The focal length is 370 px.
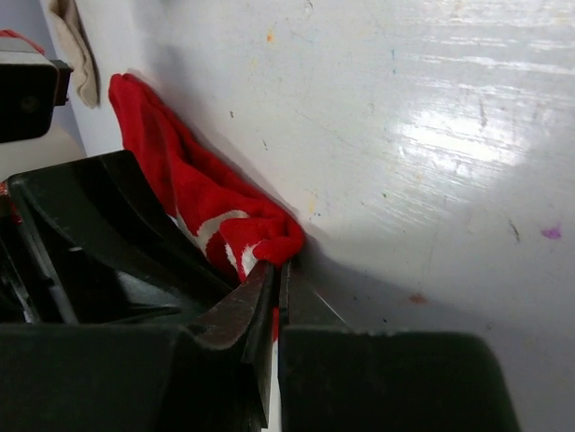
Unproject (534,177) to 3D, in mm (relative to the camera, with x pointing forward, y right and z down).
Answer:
(68, 47, -7)

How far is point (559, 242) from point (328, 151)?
65 millimetres

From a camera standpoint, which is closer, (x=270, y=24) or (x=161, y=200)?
(x=270, y=24)

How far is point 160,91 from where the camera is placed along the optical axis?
21.8 centimetres

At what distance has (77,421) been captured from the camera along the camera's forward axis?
0.096 feet

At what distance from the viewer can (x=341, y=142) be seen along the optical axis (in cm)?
10.8

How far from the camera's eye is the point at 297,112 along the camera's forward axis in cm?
12.0

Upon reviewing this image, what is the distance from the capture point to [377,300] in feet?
0.383

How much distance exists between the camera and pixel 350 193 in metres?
0.111

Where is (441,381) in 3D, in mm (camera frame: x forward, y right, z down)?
(30, 13, 14)

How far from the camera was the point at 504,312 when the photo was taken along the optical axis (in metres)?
0.082

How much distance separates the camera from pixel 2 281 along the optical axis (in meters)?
0.199

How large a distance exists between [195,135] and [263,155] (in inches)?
2.63

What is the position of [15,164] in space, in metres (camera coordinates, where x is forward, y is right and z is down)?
(0.181, -0.134, -0.026)

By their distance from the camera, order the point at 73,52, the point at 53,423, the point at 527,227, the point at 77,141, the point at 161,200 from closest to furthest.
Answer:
1. the point at 53,423
2. the point at 527,227
3. the point at 161,200
4. the point at 73,52
5. the point at 77,141

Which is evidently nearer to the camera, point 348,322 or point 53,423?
point 53,423

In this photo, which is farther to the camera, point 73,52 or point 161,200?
point 73,52

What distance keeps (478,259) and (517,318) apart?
15 mm

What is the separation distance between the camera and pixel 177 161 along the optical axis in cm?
18.0

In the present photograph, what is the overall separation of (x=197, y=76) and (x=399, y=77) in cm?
11.5

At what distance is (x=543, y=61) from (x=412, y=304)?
0.068m

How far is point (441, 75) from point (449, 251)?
0.041 metres

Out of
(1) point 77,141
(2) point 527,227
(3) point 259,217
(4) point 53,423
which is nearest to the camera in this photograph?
(4) point 53,423
